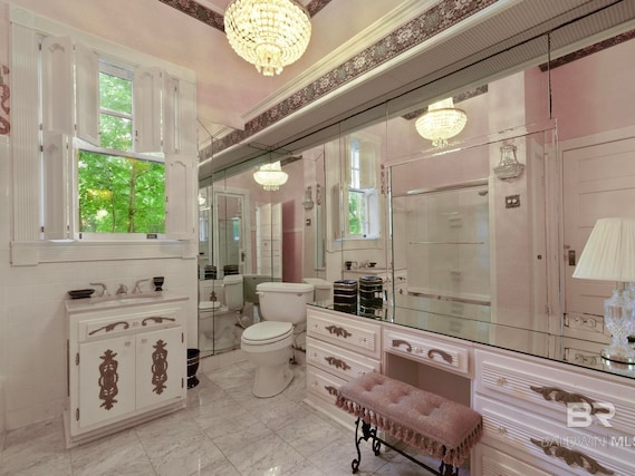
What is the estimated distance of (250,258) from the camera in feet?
11.6

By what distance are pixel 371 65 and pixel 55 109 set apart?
2.37 metres

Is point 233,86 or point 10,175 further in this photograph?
point 233,86

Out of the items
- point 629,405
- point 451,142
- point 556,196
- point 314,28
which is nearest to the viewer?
point 629,405

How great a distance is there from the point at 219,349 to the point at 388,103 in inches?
116

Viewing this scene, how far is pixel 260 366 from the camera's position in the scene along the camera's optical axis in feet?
8.53

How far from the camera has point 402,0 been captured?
7.13 feet

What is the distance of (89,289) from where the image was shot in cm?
245

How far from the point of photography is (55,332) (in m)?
2.34

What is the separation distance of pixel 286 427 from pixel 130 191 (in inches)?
93.8

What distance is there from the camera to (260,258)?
356cm

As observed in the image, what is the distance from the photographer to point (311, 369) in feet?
7.82

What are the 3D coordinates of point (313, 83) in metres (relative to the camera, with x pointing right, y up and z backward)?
(-0.04, 1.39, -2.72)

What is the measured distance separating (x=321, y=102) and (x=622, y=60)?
190cm

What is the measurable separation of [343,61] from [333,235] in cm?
153

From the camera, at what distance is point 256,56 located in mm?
2048

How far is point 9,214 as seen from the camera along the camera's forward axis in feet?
6.97

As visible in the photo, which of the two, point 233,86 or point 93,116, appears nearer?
point 93,116

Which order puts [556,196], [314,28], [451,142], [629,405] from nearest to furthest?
1. [629,405]
2. [556,196]
3. [451,142]
4. [314,28]

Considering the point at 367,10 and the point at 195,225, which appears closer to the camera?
the point at 367,10

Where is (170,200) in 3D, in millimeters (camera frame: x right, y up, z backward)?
(-1367, 354, -2843)

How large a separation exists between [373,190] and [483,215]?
0.98 metres

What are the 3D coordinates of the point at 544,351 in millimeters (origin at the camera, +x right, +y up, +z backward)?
(996, -499, -1319)
